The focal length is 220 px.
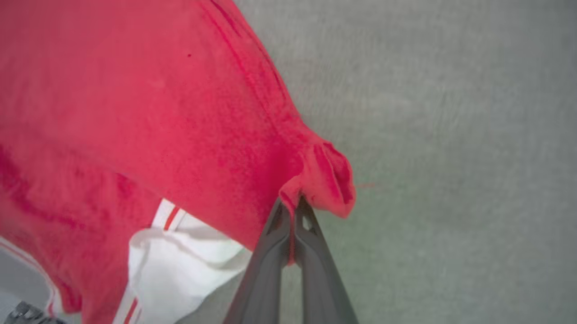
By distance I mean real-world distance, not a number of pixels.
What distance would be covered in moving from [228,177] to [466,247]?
16.3 centimetres

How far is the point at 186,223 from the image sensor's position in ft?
0.467

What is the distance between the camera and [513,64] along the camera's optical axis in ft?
0.466

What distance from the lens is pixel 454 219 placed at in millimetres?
147

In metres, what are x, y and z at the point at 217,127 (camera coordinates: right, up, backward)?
(-0.045, 0.032, -0.140)

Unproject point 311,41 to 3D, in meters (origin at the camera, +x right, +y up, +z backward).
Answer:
(0.015, 0.094, -0.152)

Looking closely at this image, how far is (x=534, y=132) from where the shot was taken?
0.141 metres

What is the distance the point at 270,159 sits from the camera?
133mm

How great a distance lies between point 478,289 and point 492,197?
0.063 meters

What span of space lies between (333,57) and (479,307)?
19.7cm

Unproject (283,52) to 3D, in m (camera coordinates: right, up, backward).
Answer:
(-0.004, 0.087, -0.153)

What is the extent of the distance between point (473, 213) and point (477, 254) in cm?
2.8

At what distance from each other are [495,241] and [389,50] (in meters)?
0.147

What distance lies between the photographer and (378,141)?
0.150 meters

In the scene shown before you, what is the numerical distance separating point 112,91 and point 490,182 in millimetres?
257

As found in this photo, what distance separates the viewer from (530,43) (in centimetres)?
14.1

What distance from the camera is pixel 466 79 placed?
144mm

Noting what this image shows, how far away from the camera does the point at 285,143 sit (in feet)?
0.436
